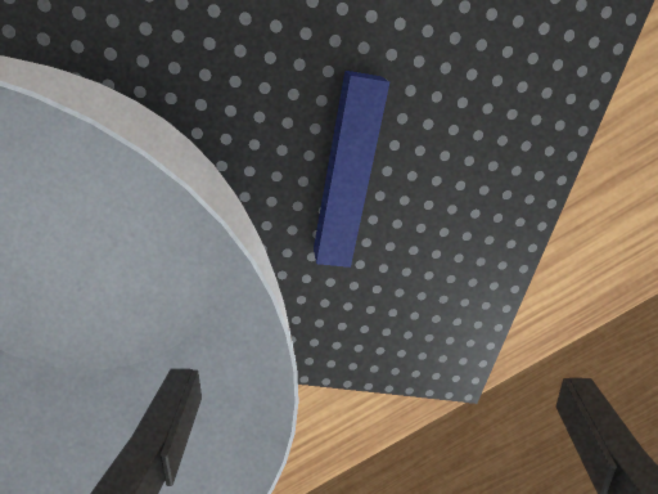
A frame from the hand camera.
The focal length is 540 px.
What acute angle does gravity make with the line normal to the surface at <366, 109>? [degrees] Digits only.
0

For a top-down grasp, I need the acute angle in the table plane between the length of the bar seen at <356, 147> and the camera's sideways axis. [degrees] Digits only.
80

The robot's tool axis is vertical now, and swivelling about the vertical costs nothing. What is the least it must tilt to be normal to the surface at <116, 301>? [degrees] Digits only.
0

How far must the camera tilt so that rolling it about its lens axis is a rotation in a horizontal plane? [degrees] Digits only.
27

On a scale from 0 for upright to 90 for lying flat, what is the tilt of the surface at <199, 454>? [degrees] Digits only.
11

